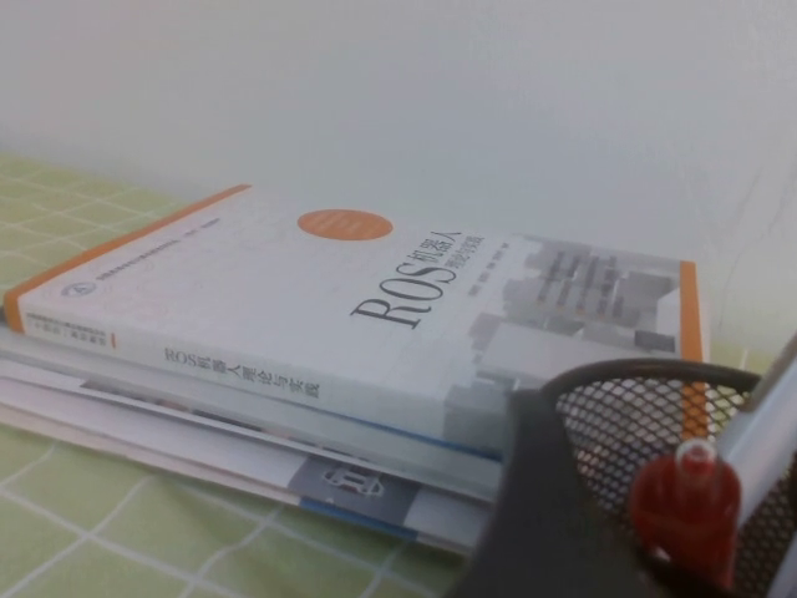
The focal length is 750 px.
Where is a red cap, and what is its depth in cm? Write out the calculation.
Pixel: (683, 508)
Endpoints: (627, 504), (737, 516)
Size in the image = sqrt((737 - 627)^2 + (516 - 504)^2) = 111 px
Real size ≈ 1.6 cm
Depth = focal length * real size / size in the image = 750 * 1.6 / 111 = 10.8 cm
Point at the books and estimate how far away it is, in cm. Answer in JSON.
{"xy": [311, 323], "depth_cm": 29.1}
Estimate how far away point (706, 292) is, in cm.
45.5
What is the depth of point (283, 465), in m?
0.271
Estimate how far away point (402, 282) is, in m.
0.334
